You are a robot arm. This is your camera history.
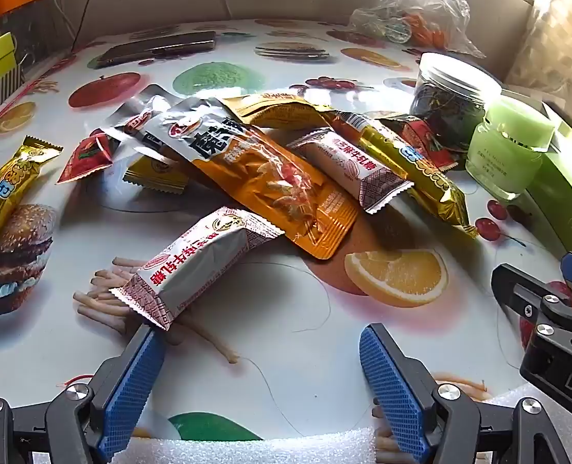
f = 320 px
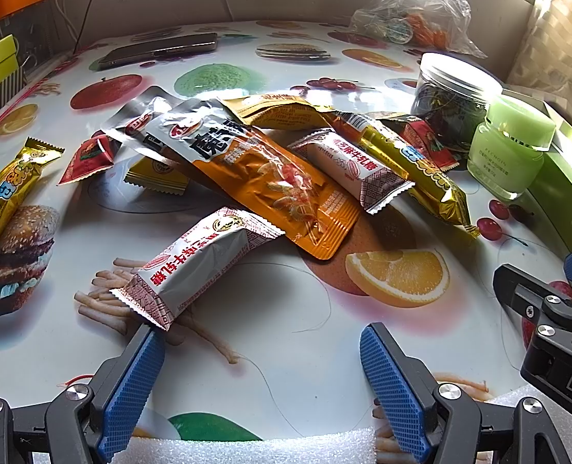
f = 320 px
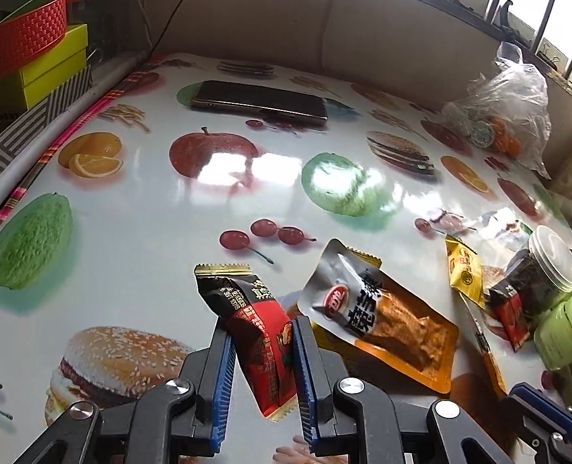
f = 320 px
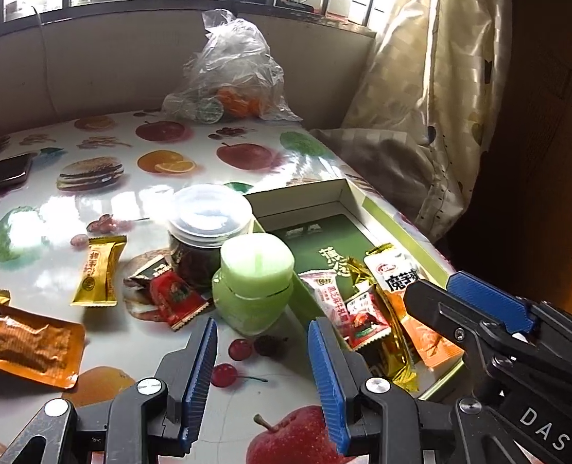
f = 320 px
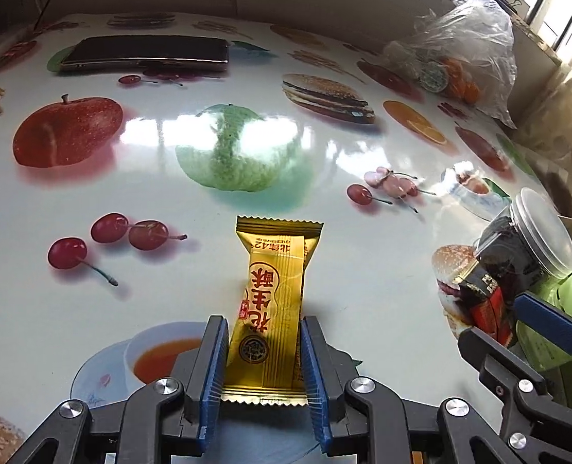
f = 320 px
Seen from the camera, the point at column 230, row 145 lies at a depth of 20 cm.
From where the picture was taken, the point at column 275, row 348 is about 11 cm away.
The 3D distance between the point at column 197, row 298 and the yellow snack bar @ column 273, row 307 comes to 4 cm.
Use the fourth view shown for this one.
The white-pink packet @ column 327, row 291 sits 26 cm from the camera.
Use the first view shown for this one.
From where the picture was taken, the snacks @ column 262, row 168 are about 16 cm away.
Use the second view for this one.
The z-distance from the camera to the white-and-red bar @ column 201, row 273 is 12 cm.
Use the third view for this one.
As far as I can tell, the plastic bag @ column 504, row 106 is 41 cm from the camera.
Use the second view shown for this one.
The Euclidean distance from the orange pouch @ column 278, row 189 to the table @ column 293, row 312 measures 6 cm.
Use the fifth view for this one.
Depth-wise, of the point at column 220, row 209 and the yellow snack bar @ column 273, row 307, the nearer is the yellow snack bar @ column 273, row 307.
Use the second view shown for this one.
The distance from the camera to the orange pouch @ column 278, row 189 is 16 cm.
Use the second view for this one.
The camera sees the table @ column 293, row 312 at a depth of 13 cm.
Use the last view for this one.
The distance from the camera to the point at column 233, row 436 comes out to 10 cm.
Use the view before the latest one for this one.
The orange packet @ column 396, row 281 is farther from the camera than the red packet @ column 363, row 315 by 5 cm.
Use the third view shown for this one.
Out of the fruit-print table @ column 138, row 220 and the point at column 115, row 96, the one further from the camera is the point at column 115, row 96.
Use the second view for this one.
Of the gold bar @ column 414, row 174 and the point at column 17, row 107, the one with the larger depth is the point at column 17, row 107.
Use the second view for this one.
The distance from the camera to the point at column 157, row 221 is 16 cm.
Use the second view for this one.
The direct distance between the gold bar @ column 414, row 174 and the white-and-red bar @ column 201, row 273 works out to 12 cm.
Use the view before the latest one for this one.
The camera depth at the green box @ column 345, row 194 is 39 cm.
